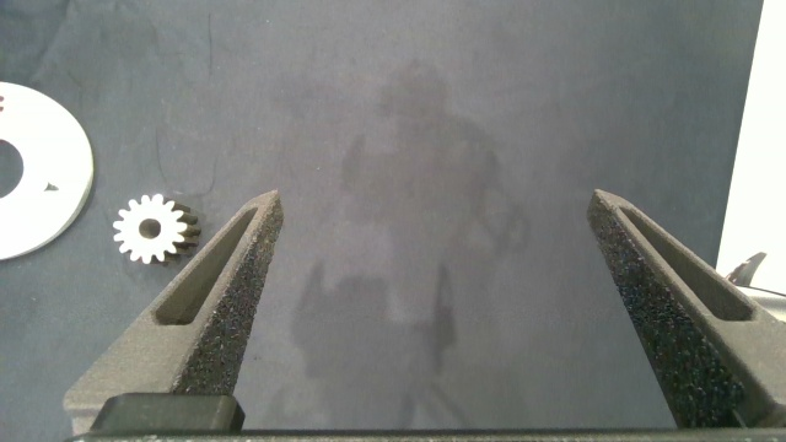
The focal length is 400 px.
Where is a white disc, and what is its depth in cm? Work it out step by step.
Position in the image: (42, 130)
Endpoints: (46, 97), (46, 243)
Apparent size = 243 − 97 = 146 px
Physical size ≈ 11.5 cm
Distance = focal length × physical size / apparent size = 400 × 11.5 / 146 = 31.5 cm
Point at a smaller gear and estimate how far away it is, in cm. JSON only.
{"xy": [156, 226], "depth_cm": 30.6}
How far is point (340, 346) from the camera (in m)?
0.325
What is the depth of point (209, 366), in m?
0.077
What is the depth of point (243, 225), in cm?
10.6
